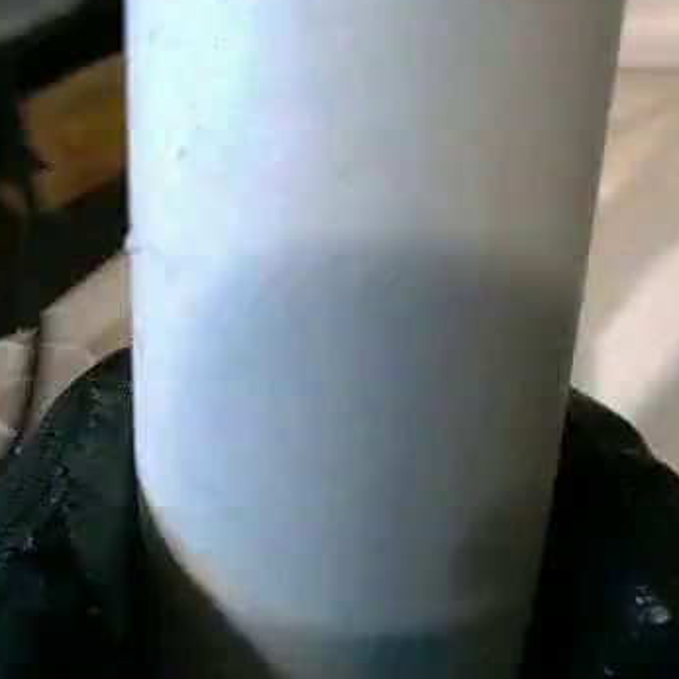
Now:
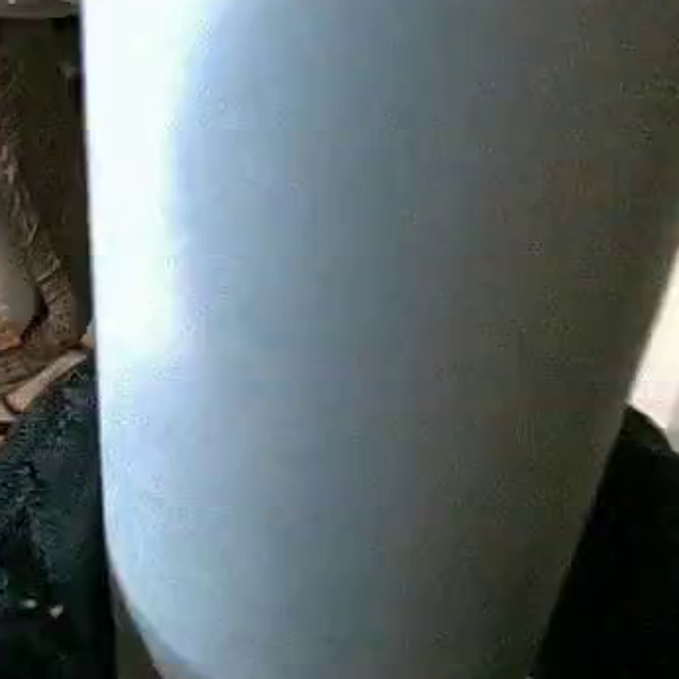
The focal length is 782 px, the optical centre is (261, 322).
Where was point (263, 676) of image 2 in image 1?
moved
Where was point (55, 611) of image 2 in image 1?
on the gripper
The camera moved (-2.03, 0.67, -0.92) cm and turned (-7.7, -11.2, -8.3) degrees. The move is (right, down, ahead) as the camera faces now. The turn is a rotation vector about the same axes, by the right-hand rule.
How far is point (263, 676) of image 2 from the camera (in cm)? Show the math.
Match in image 1: it moved, so can't triangulate
Depth by eye ≈ 6.5 cm
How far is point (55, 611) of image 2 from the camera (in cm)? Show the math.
Match in image 1: it moves with the camera, so can't triangulate
Depth by eye ≈ 6.5 cm
